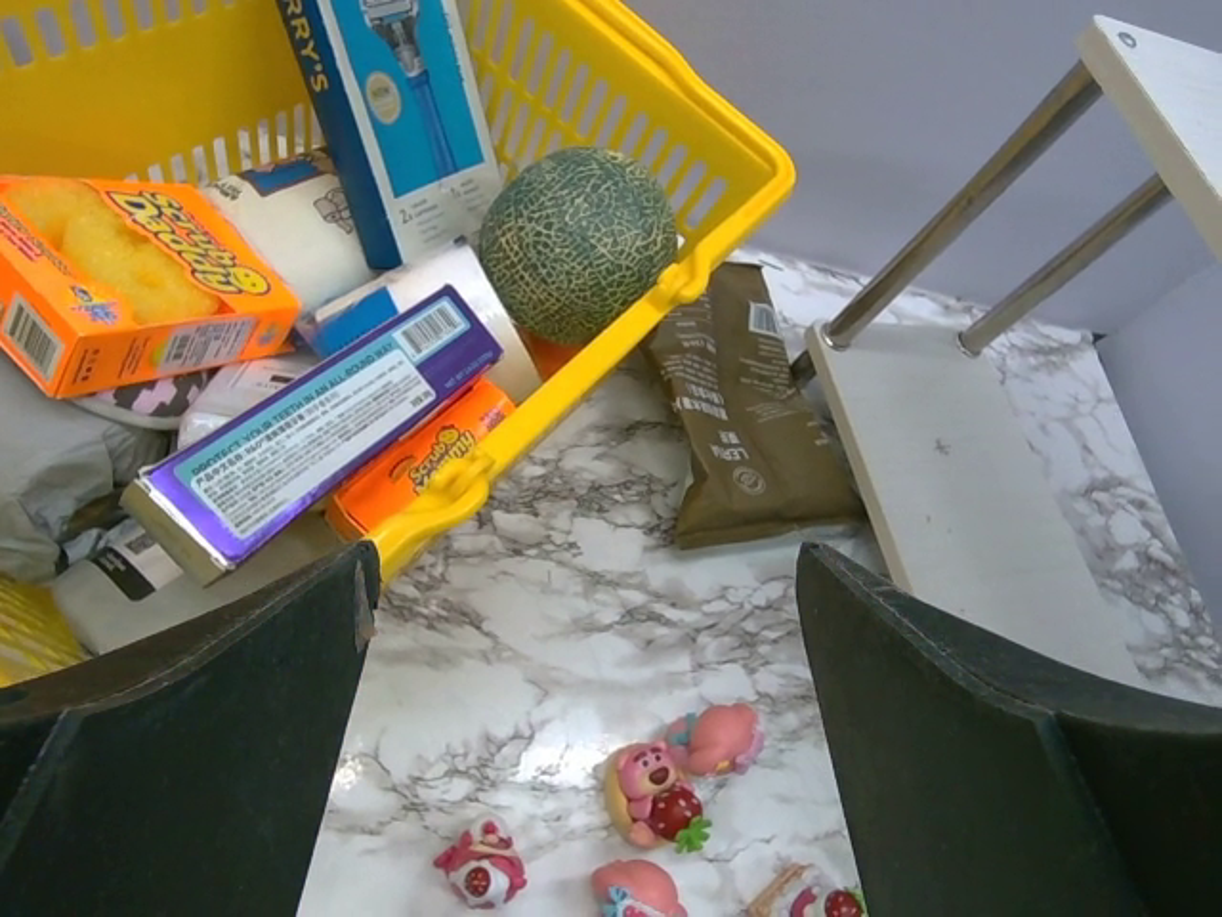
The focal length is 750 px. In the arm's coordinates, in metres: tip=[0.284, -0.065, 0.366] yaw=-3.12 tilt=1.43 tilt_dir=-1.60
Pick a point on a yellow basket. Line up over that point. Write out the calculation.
Yellow basket: pixel (125, 86)
Spot straight below the gripper: (394, 794)
Error right in the picture: about -0.206 m
Error up in the picture: about 0.315 m
Picture right, in the arm's axes = (cos(yaw), sin(yaw)) = (cos(-3.12), sin(-3.12)) = (-1.000, -0.022)
Picture up, in the arm's axes = (-sin(yaw), cos(yaw)) = (0.022, -1.000)
Move = error right * picture right + error up * picture up = -0.206 * (-1.000, -0.022) + 0.315 * (0.022, -1.000) = (0.213, -0.310) m
New position = tip + move = (0.284, -0.065) + (0.213, -0.310) = (0.497, -0.375) m
Distance to move = sqrt(0.213^2 + (-0.310)^2) = 0.376 m
Lined up before moving (within 0.02 m)? 0.376 >= 0.02, so no
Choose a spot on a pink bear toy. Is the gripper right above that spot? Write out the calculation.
Pink bear toy: pixel (715, 744)
Spot straight below the gripper: (394, 794)
Error right in the picture: about 0.182 m
Error up in the picture: about 0.031 m
Picture right, in the arm's axes = (cos(yaw), sin(yaw)) = (cos(-3.12), sin(-3.12)) = (-1.000, -0.022)
Picture up, in the arm's axes = (-sin(yaw), cos(yaw)) = (0.022, -1.000)
Move = error right * picture right + error up * picture up = 0.182 * (-1.000, -0.022) + 0.031 * (0.022, -1.000) = (-0.181, -0.035) m
New position = tip + move = (0.284, -0.065) + (-0.181, -0.035) = (0.103, -0.100) m
Distance to move = sqrt((-0.181)^2 + (-0.035)^2) = 0.184 m
Lined up (within 0.02 m)? 0.184 >= 0.02, so no
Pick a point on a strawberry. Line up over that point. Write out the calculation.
Strawberry: pixel (676, 820)
Spot straight below the gripper: (394, 794)
Error right in the picture: about 0.155 m
Error up in the picture: about -0.013 m
Picture right, in the arm's axes = (cos(yaw), sin(yaw)) = (cos(-3.12), sin(-3.12)) = (-1.000, -0.022)
Picture up, in the arm's axes = (-sin(yaw), cos(yaw)) = (0.022, -1.000)
Move = error right * picture right + error up * picture up = 0.155 * (-1.000, -0.022) + (-0.013) * (0.022, -1.000) = (-0.155, 0.010) m
New position = tip + move = (0.284, -0.065) + (-0.155, 0.010) = (0.129, -0.055) m
Distance to move = sqrt((-0.155)^2 + 0.010^2) = 0.155 m
Lined up before moving (within 0.02 m)? 0.155 >= 0.02, so no
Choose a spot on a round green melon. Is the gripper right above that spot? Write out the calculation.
Round green melon: pixel (579, 237)
Spot straight below the gripper: (394, 794)
Error right in the picture: about 0.039 m
Error up in the picture: about 0.258 m
Picture right, in the arm's axes = (cos(yaw), sin(yaw)) = (cos(-3.12), sin(-3.12)) = (-1.000, -0.022)
Picture up, in the arm's axes = (-sin(yaw), cos(yaw)) = (0.022, -1.000)
Move = error right * picture right + error up * picture up = 0.039 * (-1.000, -0.022) + 0.258 * (0.022, -1.000) = (-0.033, -0.259) m
New position = tip + move = (0.284, -0.065) + (-0.033, -0.259) = (0.251, -0.324) m
Distance to move = sqrt((-0.033)^2 + (-0.259)^2) = 0.261 m
Lined up (within 0.02 m)? 0.261 >= 0.02, so no
